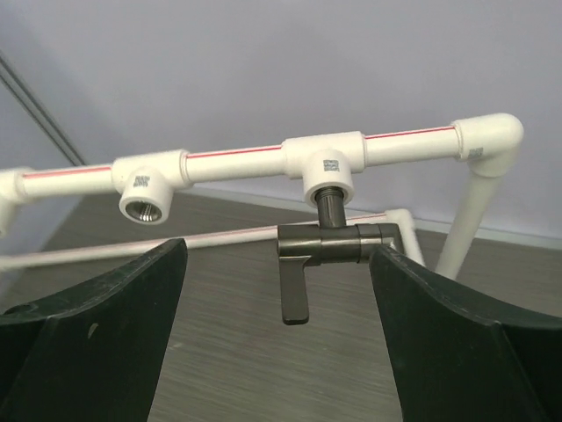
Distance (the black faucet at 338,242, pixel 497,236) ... 54.4 centimeters
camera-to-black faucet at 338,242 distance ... 23.0 centimeters
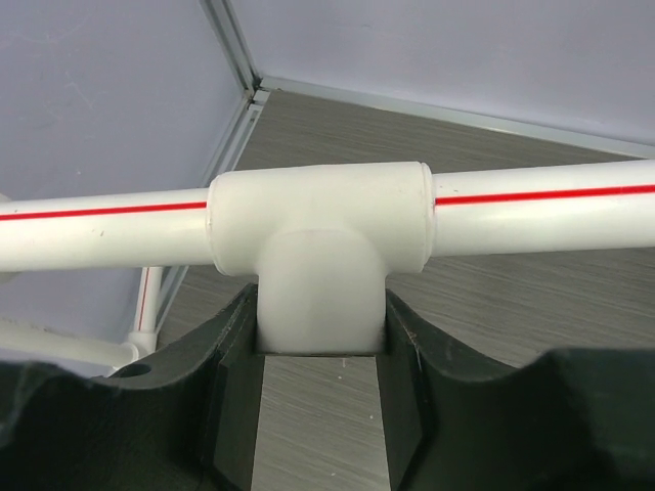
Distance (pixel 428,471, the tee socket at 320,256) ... 5.6 centimeters
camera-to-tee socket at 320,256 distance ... 10.9 centimeters
